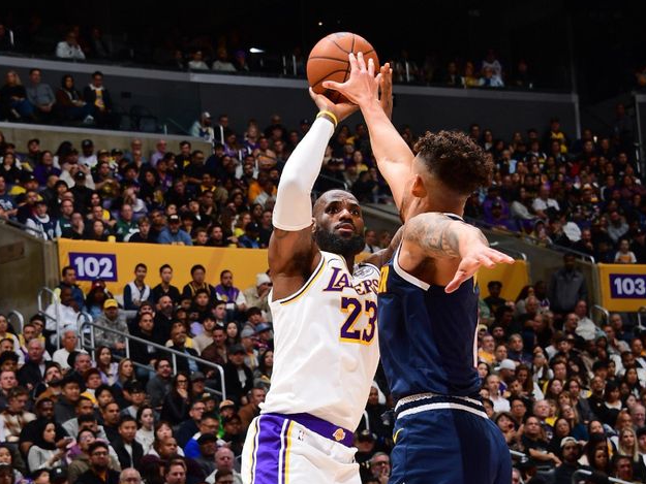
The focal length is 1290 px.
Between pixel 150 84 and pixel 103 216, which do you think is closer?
pixel 103 216

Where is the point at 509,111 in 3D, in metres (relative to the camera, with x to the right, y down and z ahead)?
(3.99, -2.79, 27.67)

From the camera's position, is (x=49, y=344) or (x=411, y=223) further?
(x=49, y=344)

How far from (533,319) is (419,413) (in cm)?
1389

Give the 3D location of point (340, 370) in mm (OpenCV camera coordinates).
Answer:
(78, 572, 5707)

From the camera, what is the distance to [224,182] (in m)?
19.7

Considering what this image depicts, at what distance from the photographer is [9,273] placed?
56.6 feet

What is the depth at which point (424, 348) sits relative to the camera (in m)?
4.85

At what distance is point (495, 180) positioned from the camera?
22557 millimetres

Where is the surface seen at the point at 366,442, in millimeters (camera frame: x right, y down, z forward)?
(429, 1984, 12765)

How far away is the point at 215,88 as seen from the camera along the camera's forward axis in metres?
24.8

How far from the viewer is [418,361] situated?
4.88m

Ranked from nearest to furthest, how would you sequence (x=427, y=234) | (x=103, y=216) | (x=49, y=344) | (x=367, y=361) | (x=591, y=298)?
(x=427, y=234) < (x=367, y=361) < (x=49, y=344) < (x=103, y=216) < (x=591, y=298)

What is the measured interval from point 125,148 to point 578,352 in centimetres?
827

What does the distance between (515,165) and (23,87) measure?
9060 mm

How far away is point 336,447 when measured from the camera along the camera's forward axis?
5654 mm

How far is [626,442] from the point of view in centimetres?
1503

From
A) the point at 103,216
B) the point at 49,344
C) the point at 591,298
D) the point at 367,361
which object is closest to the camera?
the point at 367,361

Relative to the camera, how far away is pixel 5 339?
44.1ft

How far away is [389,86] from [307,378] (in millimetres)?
1354

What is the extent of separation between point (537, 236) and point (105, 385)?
10421 millimetres

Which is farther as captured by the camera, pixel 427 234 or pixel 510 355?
pixel 510 355

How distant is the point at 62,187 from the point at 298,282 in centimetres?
1180
